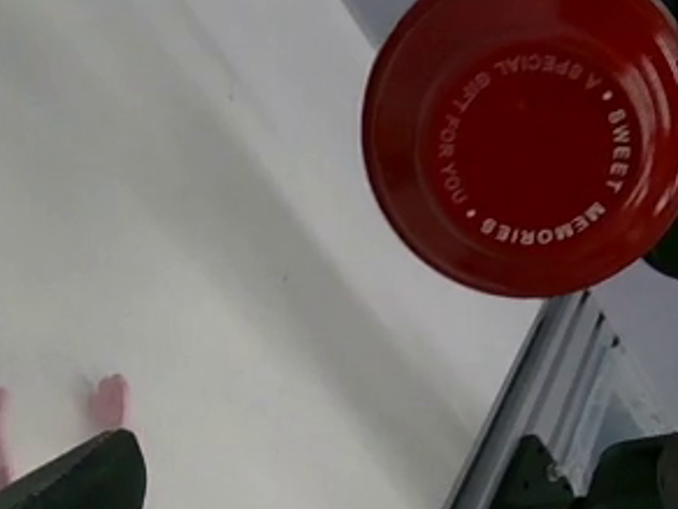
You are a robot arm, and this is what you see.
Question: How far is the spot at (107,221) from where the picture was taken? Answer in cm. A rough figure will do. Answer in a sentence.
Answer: The depth is 49 centimetres.

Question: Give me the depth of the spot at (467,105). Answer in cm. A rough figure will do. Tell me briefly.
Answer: Roughly 21 centimetres.

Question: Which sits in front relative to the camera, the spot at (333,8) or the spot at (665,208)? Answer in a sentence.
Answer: The spot at (665,208) is nearer.

